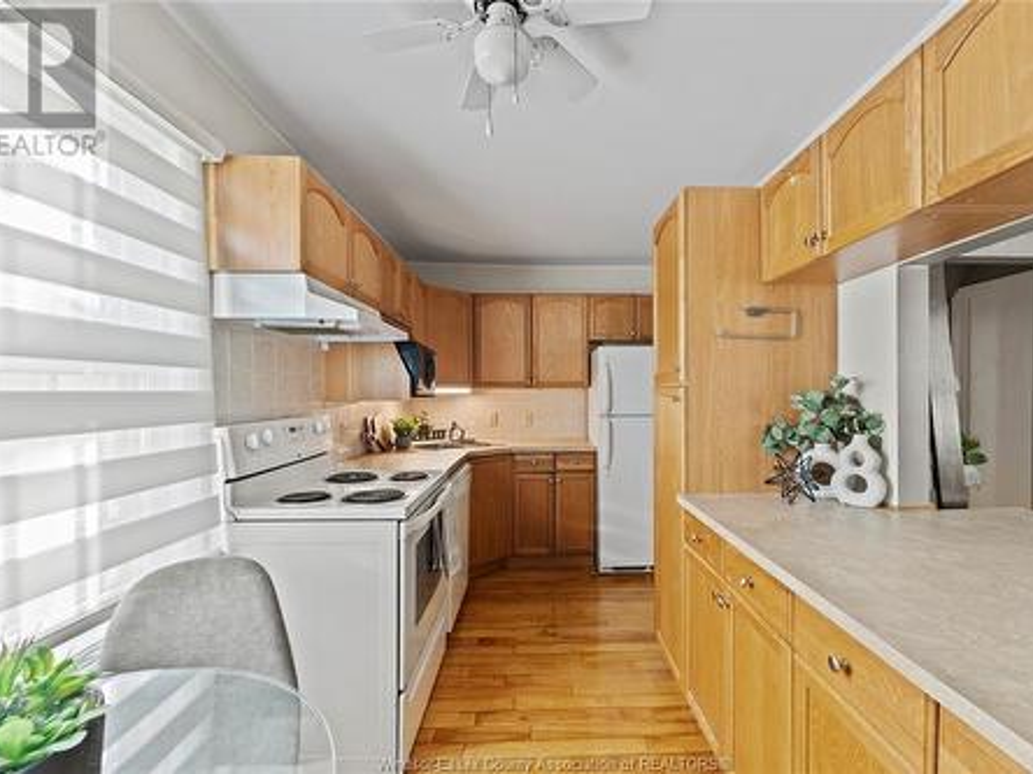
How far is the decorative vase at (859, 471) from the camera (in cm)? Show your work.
Endpoints: (859, 434), (859, 507)
Real size ≈ 25.5 cm
Size in pixels = 507 - 434 = 73 px
Focal length ≈ 560 px
Depth = focal length * real size / size in pixels = 560 * 25.5 / 73 = 195.6 cm
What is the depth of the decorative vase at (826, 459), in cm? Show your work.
Endpoints: (821, 443), (829, 499)
Real size ≈ 20.3 cm
Size in pixels = sqrt((829 - 821)^2 + (499 - 443)^2) = 57 px
Depth = focal length * real size / size in pixels = 560 * 20.3 / 57 = 199.4 cm
